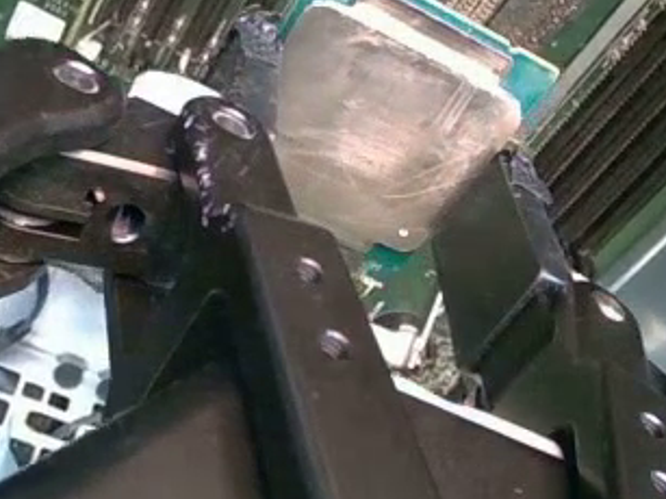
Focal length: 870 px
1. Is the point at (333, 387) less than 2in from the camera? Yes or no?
no
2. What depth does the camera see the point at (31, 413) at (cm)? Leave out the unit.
31.0
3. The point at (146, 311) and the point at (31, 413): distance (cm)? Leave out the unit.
22.5
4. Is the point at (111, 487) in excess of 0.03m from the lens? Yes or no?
yes
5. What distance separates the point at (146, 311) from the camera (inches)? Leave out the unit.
4.2
